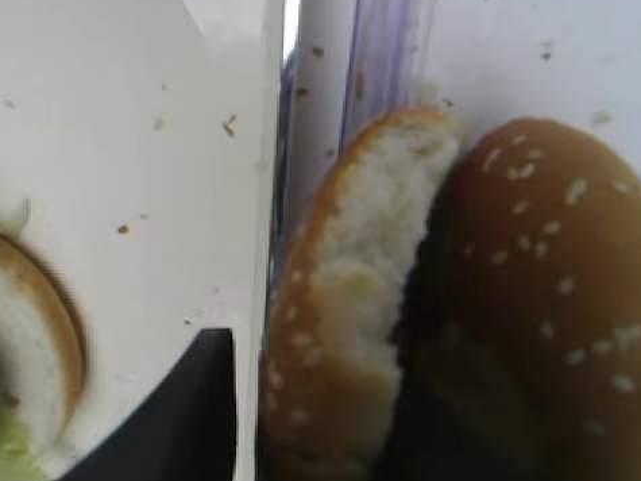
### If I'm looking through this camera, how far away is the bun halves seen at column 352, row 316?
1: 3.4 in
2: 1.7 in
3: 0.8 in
1

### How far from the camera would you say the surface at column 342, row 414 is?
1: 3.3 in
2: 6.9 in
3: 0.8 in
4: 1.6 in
1

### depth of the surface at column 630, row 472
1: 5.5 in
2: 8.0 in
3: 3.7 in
3

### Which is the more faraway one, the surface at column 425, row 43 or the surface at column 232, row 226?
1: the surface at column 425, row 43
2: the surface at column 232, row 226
2

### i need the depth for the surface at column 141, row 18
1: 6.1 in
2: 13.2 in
1

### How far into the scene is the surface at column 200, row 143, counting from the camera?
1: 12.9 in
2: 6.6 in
2

